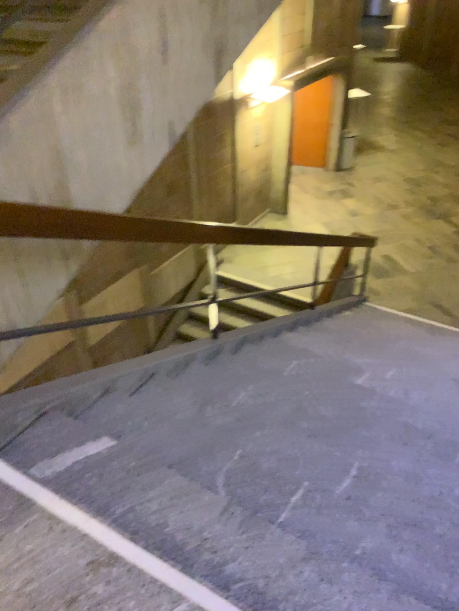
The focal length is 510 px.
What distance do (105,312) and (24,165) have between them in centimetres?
81

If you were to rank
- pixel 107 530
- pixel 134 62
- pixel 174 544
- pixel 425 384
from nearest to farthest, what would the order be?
1. pixel 107 530
2. pixel 174 544
3. pixel 134 62
4. pixel 425 384

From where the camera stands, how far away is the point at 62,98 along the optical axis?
1.99 metres

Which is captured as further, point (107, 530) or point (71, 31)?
point (71, 31)

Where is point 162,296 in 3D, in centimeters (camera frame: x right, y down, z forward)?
(-37, -2, 284)

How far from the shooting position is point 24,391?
6.69 feet

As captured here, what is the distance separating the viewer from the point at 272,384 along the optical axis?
3043 millimetres

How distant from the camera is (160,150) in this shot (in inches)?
103

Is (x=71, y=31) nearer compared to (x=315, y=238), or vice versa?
(x=71, y=31)

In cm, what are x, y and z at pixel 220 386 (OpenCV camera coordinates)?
(-5, 49, 284)

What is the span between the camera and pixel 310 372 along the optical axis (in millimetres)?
3398

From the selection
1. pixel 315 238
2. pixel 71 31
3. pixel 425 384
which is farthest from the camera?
pixel 315 238

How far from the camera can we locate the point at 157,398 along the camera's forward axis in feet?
8.28

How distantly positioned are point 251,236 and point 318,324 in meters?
1.84

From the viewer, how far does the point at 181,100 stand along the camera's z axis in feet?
8.72

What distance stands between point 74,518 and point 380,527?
1.06m

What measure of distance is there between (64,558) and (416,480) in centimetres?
152

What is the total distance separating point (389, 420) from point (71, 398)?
172 cm

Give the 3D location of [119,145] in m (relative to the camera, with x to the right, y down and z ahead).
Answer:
(-0.50, -0.71, 2.35)

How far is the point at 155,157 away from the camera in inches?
103

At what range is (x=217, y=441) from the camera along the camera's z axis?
2219mm

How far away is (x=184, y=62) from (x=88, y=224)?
3.57 ft

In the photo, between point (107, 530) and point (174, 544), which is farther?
point (174, 544)
